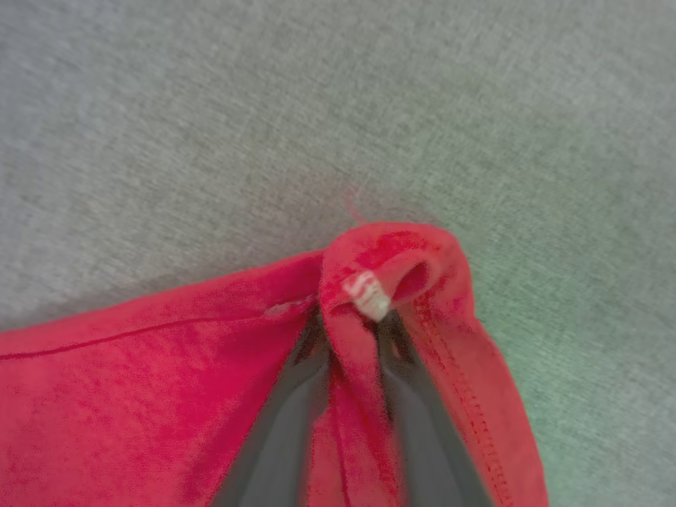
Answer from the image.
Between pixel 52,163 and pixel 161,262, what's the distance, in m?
My estimate is 0.04 metres.
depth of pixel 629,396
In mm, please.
Somewhere near 119 millimetres.
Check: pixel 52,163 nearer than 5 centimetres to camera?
No
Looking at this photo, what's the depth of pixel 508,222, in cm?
The depth is 11 centimetres.
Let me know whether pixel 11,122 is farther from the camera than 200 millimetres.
No
